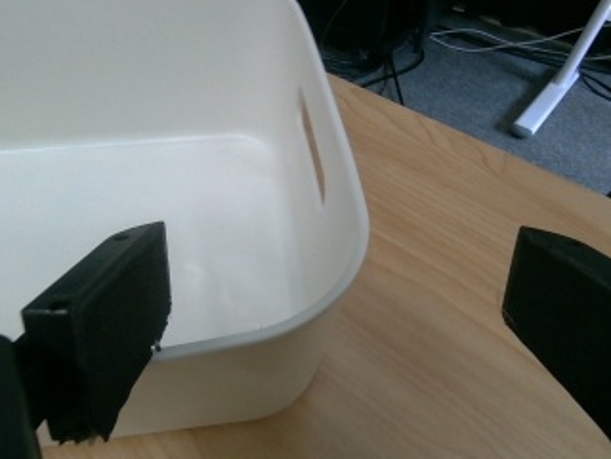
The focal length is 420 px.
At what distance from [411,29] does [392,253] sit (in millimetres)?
1403

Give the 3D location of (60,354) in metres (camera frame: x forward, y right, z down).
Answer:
(0.062, -0.038, 0.019)

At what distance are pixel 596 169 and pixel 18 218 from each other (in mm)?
1431

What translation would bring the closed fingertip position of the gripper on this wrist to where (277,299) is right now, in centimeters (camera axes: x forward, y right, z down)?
(8.7, -1.9, 2.5)

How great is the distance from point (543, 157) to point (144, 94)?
50.84 inches

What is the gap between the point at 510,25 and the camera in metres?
1.771

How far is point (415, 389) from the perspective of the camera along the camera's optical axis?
178 millimetres

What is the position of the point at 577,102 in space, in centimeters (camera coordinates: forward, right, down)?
(144.5, 93.8, -43.8)

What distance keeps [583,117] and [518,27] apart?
601 mm

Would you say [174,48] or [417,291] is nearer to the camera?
[417,291]

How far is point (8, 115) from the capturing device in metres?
0.241

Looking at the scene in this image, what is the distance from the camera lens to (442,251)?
8.95 inches

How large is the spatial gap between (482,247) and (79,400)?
0.704ft

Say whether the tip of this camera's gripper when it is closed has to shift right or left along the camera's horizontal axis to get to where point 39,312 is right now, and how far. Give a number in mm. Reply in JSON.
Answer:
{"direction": "left", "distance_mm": 46}

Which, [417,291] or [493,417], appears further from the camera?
[417,291]

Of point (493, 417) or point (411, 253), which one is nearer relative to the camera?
point (493, 417)

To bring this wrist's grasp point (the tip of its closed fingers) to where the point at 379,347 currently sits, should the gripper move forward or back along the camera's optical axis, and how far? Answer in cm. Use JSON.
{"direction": "forward", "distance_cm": 7.7}

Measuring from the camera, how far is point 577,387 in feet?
0.248

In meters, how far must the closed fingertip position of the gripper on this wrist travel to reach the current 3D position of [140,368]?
0.054

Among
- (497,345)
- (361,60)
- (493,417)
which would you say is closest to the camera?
(493,417)

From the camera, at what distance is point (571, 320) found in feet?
0.252

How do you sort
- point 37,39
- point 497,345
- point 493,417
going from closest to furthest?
point 493,417
point 497,345
point 37,39

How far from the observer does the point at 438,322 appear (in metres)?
0.200

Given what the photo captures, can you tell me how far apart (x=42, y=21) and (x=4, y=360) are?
22.7 cm

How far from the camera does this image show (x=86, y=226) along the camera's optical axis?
0.720ft

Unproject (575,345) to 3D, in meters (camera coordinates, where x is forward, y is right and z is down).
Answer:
(0.076, 0.049, 0.021)

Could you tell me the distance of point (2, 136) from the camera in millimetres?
247
